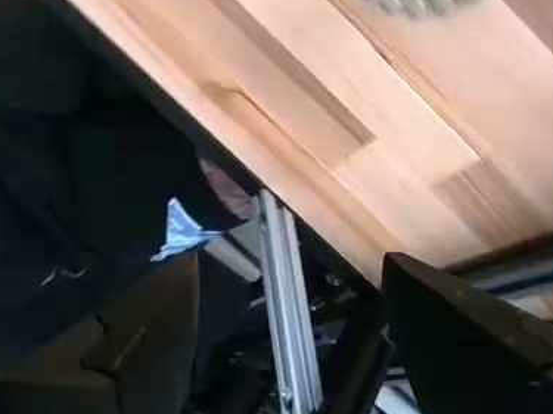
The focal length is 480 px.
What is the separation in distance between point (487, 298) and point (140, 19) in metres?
0.27

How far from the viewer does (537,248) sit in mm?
247

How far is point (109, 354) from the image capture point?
0.200ft

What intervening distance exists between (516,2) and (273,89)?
0.424 feet

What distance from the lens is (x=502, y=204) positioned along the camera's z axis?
0.810 ft

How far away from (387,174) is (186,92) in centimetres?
13.9

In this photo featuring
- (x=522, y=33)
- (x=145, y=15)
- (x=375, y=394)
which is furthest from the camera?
(x=375, y=394)

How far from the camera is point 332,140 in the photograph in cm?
27.5

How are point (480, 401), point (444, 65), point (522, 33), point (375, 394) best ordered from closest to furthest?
point (480, 401), point (522, 33), point (444, 65), point (375, 394)

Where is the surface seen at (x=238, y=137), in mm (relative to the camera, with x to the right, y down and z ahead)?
(-26, -46, 315)

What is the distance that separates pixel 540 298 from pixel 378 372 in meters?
0.11

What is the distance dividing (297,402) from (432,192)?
0.491ft

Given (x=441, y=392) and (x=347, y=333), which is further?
(x=347, y=333)

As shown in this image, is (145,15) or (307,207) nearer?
(145,15)

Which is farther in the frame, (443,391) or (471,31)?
(471,31)

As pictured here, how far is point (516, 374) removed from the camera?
0.208 feet

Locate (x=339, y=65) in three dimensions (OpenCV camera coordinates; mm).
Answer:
(32, -71, 238)

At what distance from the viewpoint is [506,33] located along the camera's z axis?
190 millimetres

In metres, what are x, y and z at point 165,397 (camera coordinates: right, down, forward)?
(-0.018, 0.031, 0.078)

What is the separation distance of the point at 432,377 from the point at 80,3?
313 millimetres

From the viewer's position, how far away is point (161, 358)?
0.07m

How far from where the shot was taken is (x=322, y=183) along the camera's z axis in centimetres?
30.4

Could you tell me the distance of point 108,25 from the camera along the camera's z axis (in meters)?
0.30
